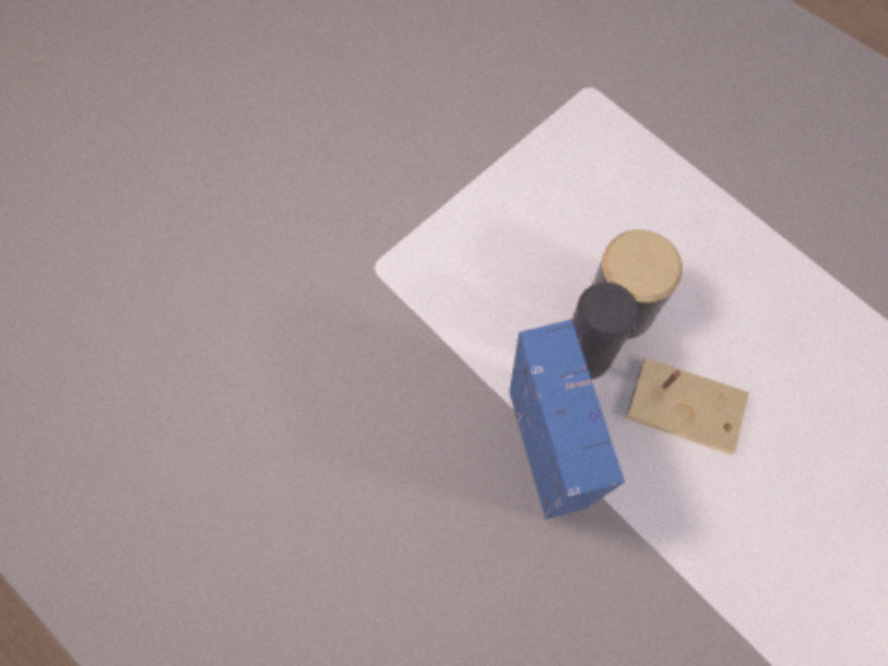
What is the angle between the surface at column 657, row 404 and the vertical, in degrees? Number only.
90
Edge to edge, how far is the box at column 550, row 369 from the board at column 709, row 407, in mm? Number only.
63
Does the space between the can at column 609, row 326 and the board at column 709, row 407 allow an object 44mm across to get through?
No
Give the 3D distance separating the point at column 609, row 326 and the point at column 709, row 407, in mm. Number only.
174
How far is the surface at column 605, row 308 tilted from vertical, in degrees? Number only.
90
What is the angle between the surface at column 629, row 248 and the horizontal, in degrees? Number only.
0
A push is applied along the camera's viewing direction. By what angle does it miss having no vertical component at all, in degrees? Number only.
70
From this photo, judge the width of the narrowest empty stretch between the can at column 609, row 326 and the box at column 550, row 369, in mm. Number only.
21
